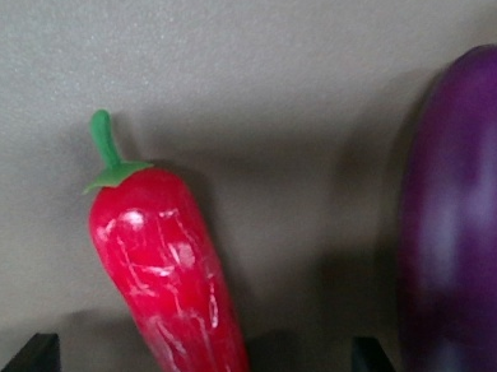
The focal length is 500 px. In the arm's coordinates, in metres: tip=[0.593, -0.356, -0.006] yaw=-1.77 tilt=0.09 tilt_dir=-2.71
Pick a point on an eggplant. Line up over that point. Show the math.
Eggplant: at (470, 232)
Where the gripper would land: (207, 346)
Offset right in the image: about 0.072 m
Offset up in the image: about 0.046 m
Image right, in the arm's axes = (cos(yaw), sin(yaw)) = (cos(-1.77), sin(-1.77)) = (-0.198, -0.980)
Image up, in the arm's axes = (-sin(yaw), cos(yaw)) = (0.980, -0.198)
Move = offset right * image right + offset up * image up = 0.072 * (-0.198, -0.980) + 0.046 * (0.980, -0.198) = (0.031, -0.080) m
New position = tip + move = (0.593, -0.356) + (0.031, -0.080) = (0.624, -0.436) m
Length of the move = sqrt(0.031^2 + (-0.080)^2) = 0.086 m
Lined up before moving (within 0.02 m)? 0.086 >= 0.02, so no
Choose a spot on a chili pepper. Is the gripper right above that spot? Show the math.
Chili pepper: at (173, 308)
Where the gripper would land: (207, 346)
Offset right in the image: about -0.009 m
Offset up in the image: about 0.023 m
Image right, in the arm's axes = (cos(yaw), sin(yaw)) = (cos(-1.77), sin(-1.77)) = (-0.198, -0.980)
Image up, in the arm's axes = (-sin(yaw), cos(yaw)) = (0.980, -0.198)
Move = offset right * image right + offset up * image up = -0.009 * (-0.198, -0.980) + 0.023 * (0.980, -0.198) = (0.024, 0.004) m
New position = tip + move = (0.593, -0.356) + (0.024, 0.004) = (0.617, -0.352) m
Length of the move = sqrt(0.024^2 + 0.004^2) = 0.024 m
Lined up (within 0.02 m)? 0.024 >= 0.02, so no
